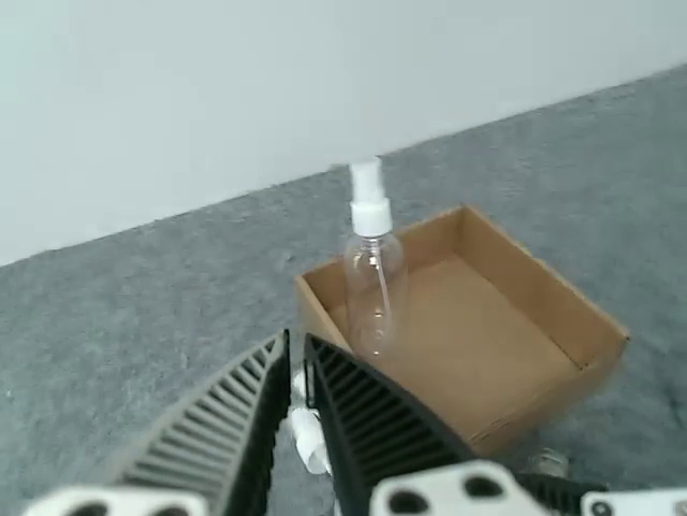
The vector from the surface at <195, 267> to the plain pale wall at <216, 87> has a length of 15.3cm.
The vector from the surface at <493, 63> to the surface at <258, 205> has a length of 27.7cm.
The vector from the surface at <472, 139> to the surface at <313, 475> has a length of 33.6cm.
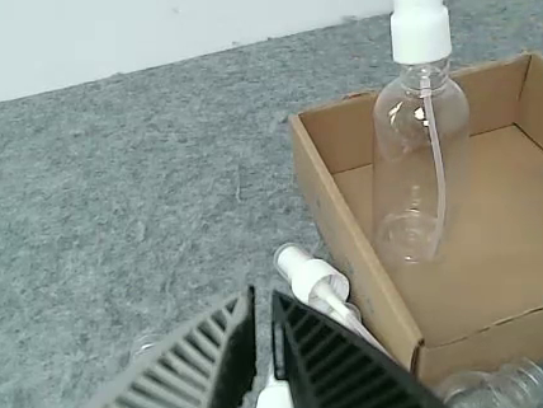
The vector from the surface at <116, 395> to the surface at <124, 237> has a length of 32.0cm.
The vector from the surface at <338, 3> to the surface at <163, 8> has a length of 17.6cm.
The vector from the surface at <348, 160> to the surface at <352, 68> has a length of 15.3cm.
